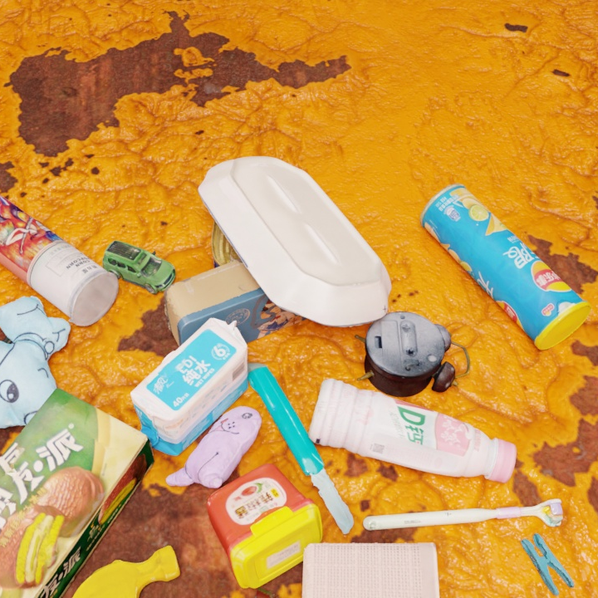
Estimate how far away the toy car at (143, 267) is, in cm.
90.9
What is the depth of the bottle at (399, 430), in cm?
75.6
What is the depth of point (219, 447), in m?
0.740
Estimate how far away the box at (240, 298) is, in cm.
83.9
